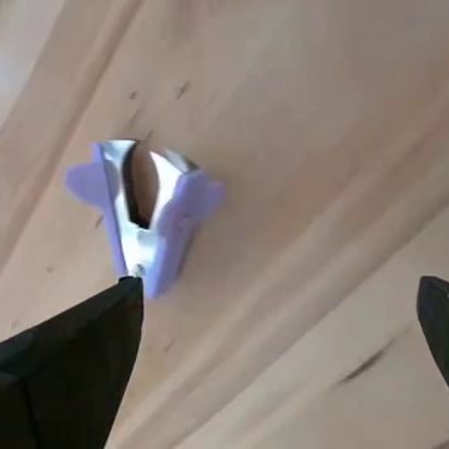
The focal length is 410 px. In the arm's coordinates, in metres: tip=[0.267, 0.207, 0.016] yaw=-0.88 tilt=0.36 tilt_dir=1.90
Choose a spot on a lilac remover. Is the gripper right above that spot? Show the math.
Lilac remover: at (144, 222)
Going straight down, the gripper lands at: (306, 268)
Error right in the image: about -0.055 m
Error up in the image: about 0.014 m
Image right, in the arm's axes = (cos(yaw), sin(yaw)) = (cos(-0.88), sin(-0.88)) = (0.637, -0.771)
Image up, in the arm's axes = (-sin(yaw), cos(yaw)) = (0.771, 0.637)
Move = error right * image right + error up * image up = -0.055 * (0.637, -0.771) + 0.014 * (0.771, 0.637) = (-0.024, 0.051) m
New position = tip + move = (0.267, 0.207) + (-0.024, 0.051) = (0.243, 0.258) m
Distance to move = sqrt((-0.024)^2 + 0.051^2) = 0.056 m
Lined up (within 0.02 m)? 0.056 >= 0.02, so no
